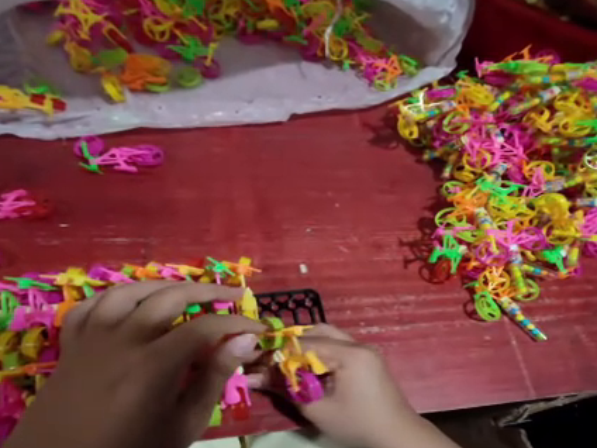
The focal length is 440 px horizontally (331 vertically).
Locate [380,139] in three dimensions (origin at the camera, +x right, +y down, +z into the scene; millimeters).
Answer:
(98, -125, 530)

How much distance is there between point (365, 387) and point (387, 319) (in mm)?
117

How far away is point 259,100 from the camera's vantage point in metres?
0.546

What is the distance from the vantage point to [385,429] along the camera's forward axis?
26.2cm

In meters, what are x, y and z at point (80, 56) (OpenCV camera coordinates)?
(-0.229, -0.231, 0.552)

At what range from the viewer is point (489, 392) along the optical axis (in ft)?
1.098

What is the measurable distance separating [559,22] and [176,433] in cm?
64.1

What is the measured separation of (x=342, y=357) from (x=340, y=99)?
1.364 feet

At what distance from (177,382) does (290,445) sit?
259 mm

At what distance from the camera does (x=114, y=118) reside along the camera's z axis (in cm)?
50.0

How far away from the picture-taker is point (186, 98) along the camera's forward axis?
1.780 feet

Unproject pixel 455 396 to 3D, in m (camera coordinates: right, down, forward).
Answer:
(0.129, 0.187, 0.326)

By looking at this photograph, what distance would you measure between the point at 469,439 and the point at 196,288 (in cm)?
66.2

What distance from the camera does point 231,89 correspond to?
56.2 cm

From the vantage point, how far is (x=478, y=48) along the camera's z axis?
25.38 inches

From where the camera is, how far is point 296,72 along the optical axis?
58.7 cm

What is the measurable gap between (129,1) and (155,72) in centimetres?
13.2

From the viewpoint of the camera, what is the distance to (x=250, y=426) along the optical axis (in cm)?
30.9
